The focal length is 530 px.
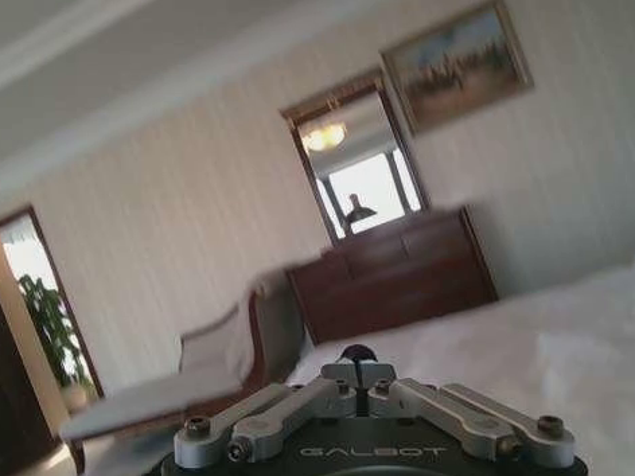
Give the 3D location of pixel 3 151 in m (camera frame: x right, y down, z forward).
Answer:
(-2.390, -0.661, 4.046)

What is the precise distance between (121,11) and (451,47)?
1929mm

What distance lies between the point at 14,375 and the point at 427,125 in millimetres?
3911

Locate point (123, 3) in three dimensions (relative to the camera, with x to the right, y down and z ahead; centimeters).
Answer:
(-101.8, -123.2, 279.5)

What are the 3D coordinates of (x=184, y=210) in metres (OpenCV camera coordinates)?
(-0.980, -0.204, 3.930)

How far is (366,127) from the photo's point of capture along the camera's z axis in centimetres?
346.7

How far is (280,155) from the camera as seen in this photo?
12.088 ft

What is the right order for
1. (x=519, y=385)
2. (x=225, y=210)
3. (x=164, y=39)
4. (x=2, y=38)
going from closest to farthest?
(x=519, y=385) → (x=2, y=38) → (x=164, y=39) → (x=225, y=210)

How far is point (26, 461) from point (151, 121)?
3030 mm

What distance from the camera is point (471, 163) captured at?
333.0cm

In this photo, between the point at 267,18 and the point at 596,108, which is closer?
the point at 596,108

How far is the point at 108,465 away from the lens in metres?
3.547

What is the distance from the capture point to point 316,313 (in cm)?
323.5

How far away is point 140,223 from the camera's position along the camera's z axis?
404.6cm

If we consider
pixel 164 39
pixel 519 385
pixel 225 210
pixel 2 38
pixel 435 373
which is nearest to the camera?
pixel 519 385

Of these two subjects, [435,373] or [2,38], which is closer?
[435,373]

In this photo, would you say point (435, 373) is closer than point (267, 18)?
Yes

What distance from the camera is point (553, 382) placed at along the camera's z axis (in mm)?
833

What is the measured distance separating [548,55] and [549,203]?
88.8 centimetres

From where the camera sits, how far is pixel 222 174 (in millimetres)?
3818

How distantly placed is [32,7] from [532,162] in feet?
9.499

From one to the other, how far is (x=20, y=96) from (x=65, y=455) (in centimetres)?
283.1

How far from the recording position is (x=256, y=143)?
12.220 feet
